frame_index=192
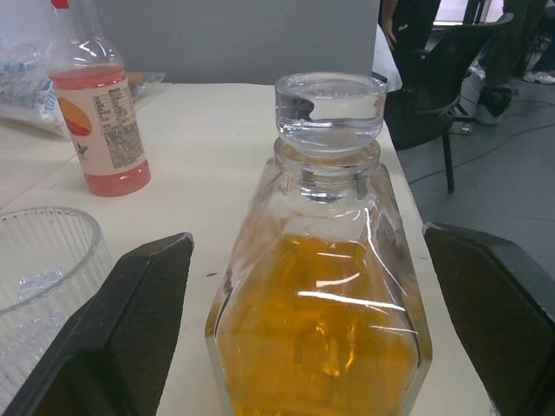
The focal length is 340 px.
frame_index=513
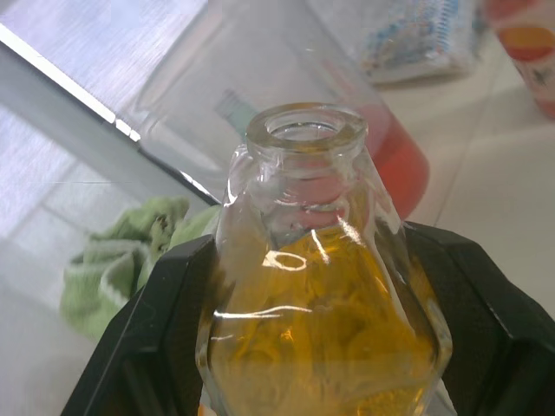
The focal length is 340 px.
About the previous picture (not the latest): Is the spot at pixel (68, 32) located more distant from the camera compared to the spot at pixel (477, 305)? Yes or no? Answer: Yes
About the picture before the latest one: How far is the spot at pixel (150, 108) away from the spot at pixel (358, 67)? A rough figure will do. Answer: 40 centimetres
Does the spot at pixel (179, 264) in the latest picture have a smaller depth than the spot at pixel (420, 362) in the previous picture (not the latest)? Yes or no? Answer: Yes
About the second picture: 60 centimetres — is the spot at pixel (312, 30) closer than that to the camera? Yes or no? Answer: Yes
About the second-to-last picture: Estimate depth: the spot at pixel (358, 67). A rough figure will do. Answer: 66 centimetres
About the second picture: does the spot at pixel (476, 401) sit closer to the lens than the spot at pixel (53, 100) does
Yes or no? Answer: Yes
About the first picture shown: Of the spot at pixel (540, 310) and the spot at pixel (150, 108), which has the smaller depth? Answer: The spot at pixel (540, 310)
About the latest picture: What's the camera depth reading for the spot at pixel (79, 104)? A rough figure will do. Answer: 62 centimetres
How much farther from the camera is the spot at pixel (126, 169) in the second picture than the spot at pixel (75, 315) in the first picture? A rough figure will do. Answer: 61 centimetres
